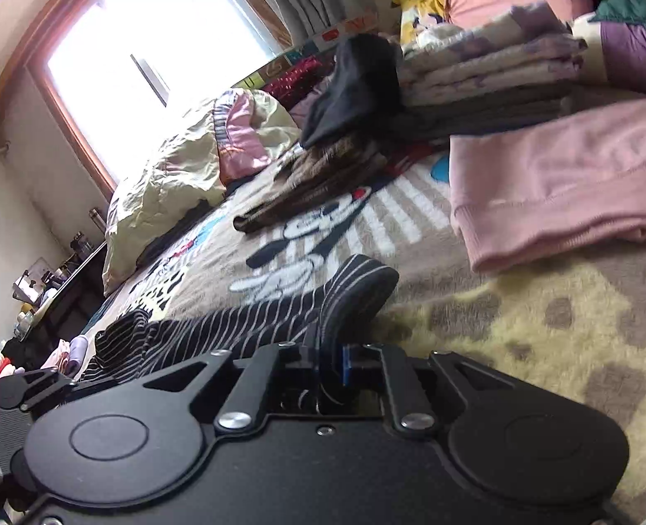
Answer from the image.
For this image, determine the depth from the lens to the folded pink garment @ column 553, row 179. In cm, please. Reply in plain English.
It's roughly 16.2 centimetres from the lens.
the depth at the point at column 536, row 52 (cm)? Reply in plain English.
It's about 19.8 centimetres away.
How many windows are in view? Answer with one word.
One
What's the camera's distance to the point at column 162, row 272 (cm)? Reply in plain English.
65.9 centimetres, roughly.
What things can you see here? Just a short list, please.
Clothes, a patterned bed cover, a window, a black gripper
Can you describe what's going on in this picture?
A black gripper is at a dark striped cloth on a bed with a patterned cover, with folded clothes piled up behind it and a bright window at the upper left.
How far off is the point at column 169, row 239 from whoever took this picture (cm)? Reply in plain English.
98.5 centimetres, roughly.
